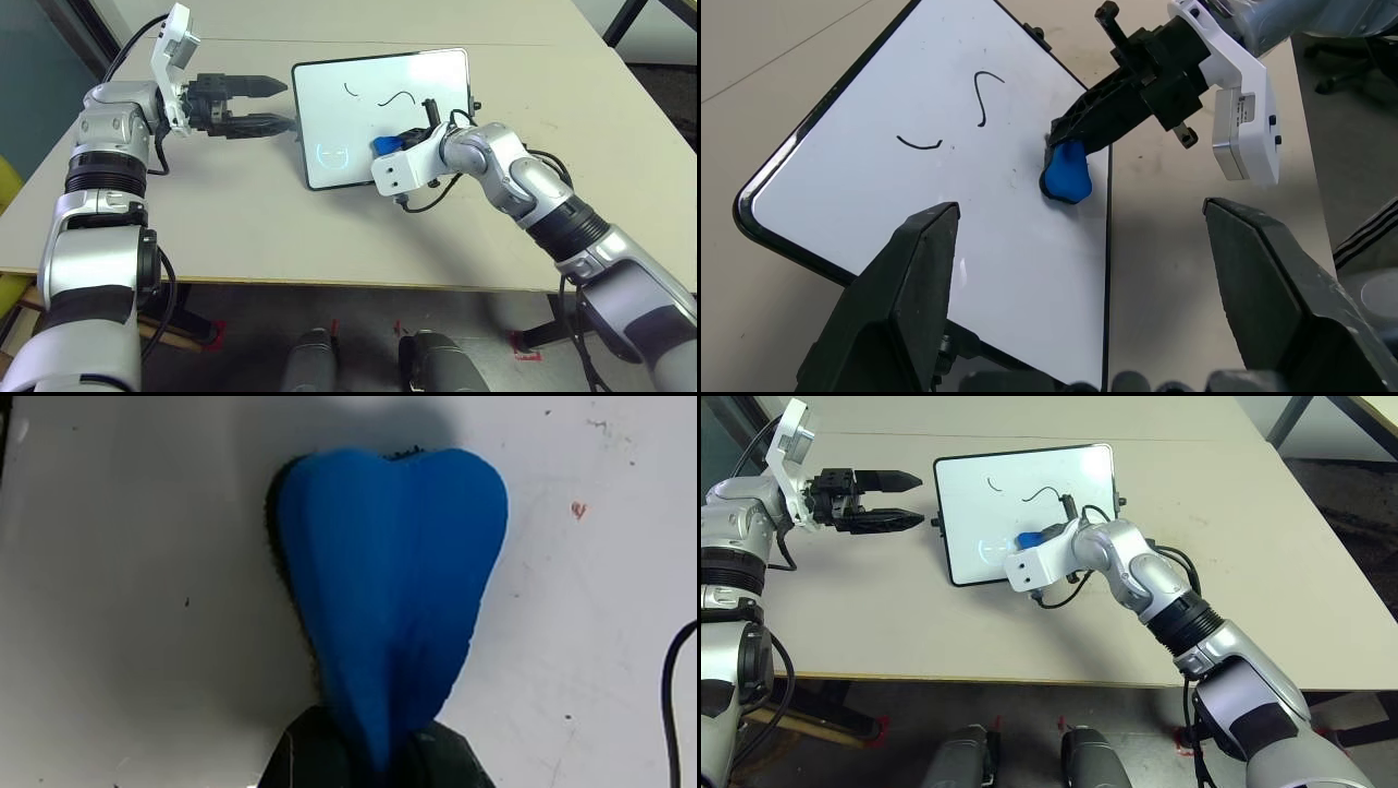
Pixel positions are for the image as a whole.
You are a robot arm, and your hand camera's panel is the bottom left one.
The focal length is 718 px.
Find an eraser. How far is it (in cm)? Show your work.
Position in the image: (389, 572)
Endpoints: (389, 458), (389, 767)
Apparent span = 767 - 458 = 309 px
Actual span: about 4.6 cm
Depth = focal length * actual span / apparent span = 718 * 4.6 / 309 = 10.7 cm
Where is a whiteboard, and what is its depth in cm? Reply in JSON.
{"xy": [610, 411], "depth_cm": 12.9}
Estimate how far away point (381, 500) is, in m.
0.103
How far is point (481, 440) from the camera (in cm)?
12.3
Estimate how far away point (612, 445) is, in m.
0.132
